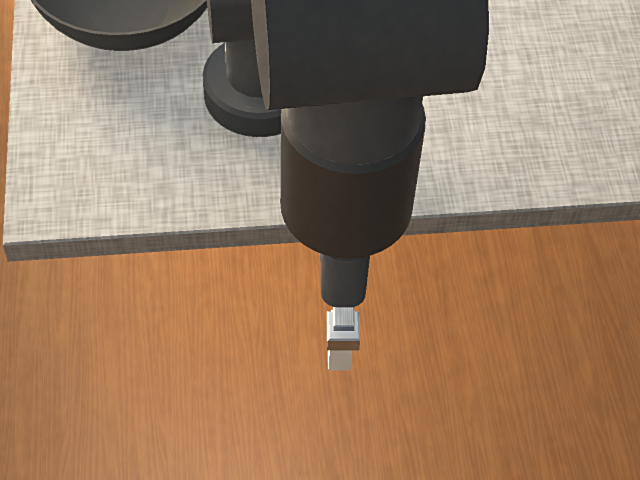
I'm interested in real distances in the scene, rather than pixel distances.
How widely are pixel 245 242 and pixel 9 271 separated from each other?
90.5 centimetres

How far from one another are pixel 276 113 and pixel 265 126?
18mm

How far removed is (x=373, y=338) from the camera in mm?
1922

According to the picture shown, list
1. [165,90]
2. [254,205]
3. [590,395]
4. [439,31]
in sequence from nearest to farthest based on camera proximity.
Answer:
[439,31], [254,205], [165,90], [590,395]

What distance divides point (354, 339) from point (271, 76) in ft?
0.69

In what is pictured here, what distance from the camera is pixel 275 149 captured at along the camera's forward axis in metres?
1.20

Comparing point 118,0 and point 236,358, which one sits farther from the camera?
point 236,358

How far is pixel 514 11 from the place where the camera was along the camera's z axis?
1.31 meters

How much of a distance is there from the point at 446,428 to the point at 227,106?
32.00 inches

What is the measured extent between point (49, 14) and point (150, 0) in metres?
0.14

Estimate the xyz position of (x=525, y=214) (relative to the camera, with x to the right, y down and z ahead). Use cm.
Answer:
(19.1, -2.4, 117.5)

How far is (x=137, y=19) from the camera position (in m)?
1.29

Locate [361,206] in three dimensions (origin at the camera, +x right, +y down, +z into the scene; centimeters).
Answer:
(2.0, -1.6, 60.4)

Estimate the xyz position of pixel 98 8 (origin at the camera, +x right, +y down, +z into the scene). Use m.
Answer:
(-0.226, -0.236, 1.293)

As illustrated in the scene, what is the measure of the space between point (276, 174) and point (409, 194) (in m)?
0.57

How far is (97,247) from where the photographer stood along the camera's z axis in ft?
3.77

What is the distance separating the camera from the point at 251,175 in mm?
1183

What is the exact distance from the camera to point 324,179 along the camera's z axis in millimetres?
591

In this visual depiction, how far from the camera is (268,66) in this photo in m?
0.51

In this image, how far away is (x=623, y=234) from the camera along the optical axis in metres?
2.04

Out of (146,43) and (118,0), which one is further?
(118,0)

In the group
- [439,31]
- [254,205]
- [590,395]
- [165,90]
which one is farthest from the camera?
[590,395]

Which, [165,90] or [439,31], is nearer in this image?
[439,31]
